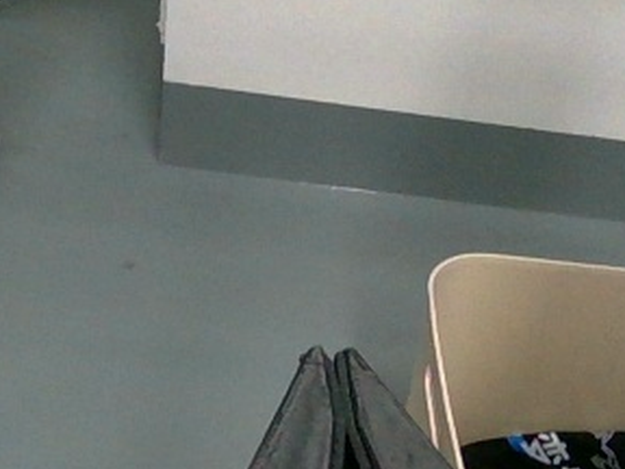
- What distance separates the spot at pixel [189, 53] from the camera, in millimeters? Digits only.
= 1046
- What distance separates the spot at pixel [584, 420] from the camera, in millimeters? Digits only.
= 763
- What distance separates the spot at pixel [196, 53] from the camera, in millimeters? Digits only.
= 1046
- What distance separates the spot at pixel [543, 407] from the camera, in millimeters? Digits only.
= 757
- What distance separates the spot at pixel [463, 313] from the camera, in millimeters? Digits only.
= 694
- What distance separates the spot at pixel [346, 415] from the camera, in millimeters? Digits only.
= 85
